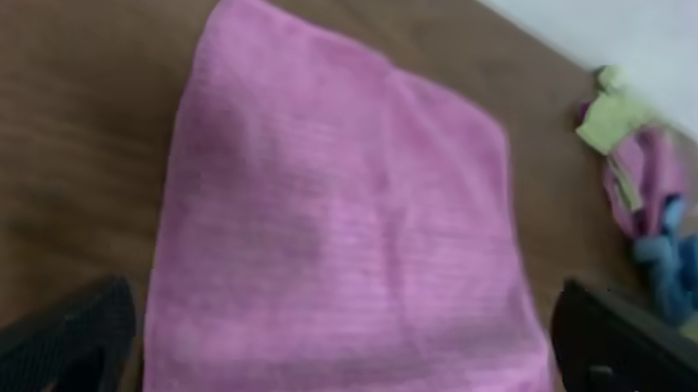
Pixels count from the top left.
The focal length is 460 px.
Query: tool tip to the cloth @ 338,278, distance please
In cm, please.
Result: 19.0 cm
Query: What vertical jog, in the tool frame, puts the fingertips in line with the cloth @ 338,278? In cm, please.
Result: 12.5 cm down
